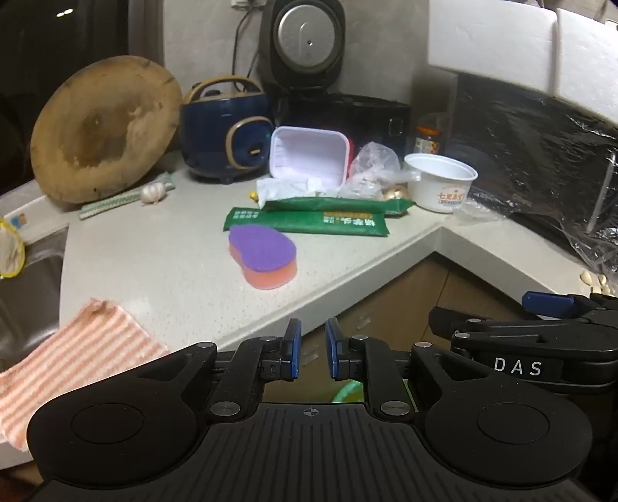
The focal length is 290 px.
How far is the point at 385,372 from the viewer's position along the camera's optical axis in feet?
0.25

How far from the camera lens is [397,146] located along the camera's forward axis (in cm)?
60.1

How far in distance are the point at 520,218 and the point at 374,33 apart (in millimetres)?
663

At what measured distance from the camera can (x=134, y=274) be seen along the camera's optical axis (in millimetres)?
340

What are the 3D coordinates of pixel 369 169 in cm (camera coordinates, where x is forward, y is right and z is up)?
(53.0, 11.5, 16.3)

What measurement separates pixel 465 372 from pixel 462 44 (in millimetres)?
579

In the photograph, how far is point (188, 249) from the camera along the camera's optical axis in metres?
0.39

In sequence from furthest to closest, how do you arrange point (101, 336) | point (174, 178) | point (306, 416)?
point (174, 178) → point (101, 336) → point (306, 416)

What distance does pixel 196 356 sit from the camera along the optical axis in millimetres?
82

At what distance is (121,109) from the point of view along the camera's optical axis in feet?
1.59

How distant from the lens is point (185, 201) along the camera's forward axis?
0.53 meters

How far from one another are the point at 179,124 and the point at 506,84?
661 millimetres

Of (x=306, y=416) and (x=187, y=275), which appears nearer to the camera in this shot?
(x=306, y=416)

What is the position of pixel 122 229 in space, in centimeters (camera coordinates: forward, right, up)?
(43.9, -33.8, 4.4)

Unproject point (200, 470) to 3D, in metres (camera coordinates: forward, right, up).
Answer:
(0.039, -0.020, -0.040)

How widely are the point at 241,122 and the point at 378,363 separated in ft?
1.74

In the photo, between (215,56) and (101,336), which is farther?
(215,56)

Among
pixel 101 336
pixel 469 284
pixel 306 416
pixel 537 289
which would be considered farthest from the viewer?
pixel 469 284

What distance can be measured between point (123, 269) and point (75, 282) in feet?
0.28

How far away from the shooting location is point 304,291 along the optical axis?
1.075 feet

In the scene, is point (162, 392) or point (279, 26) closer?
point (162, 392)

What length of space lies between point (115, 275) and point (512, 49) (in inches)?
28.90

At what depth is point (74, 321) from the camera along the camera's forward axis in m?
0.24
